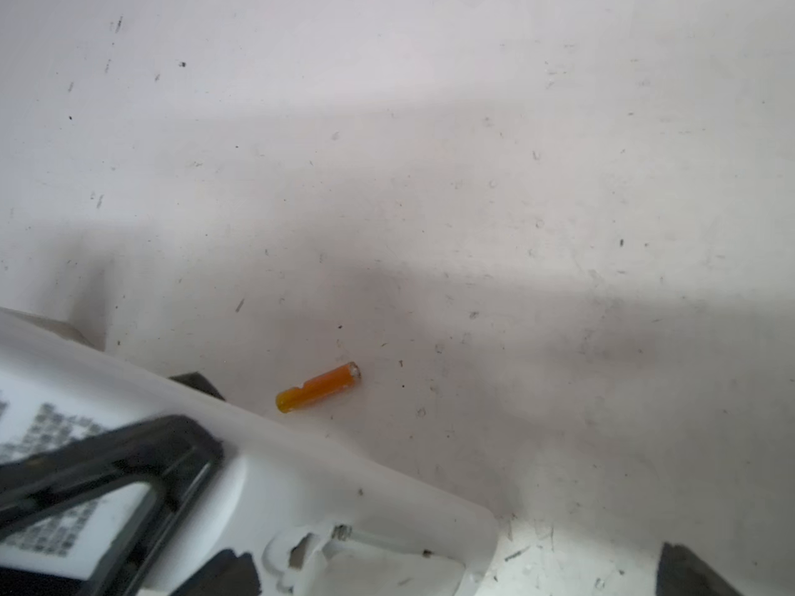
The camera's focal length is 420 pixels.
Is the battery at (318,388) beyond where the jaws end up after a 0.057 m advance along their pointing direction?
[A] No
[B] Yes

B

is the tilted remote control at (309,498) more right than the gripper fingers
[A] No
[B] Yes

A

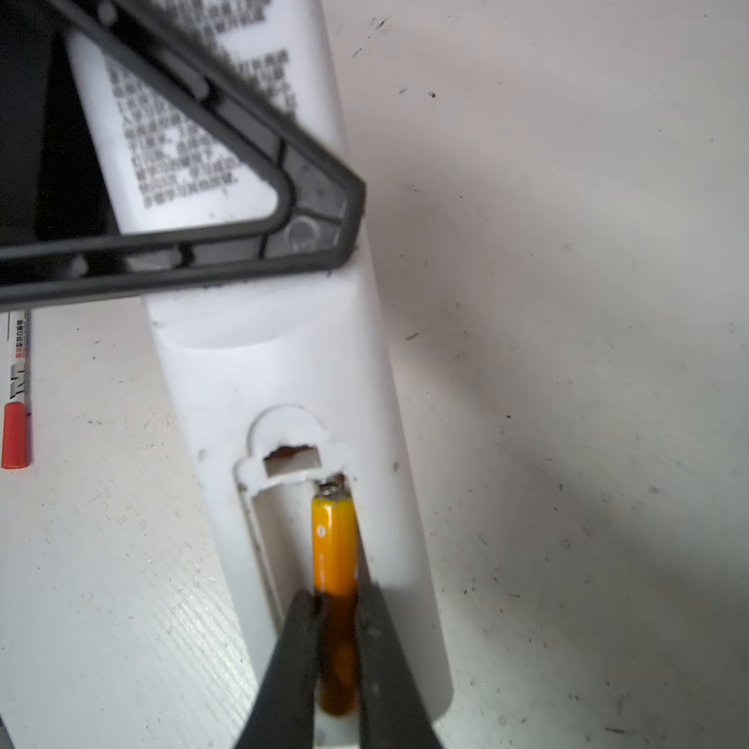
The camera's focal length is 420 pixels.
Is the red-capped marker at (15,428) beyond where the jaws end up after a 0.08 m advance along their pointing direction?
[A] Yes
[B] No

A

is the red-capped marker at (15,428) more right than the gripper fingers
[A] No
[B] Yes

A

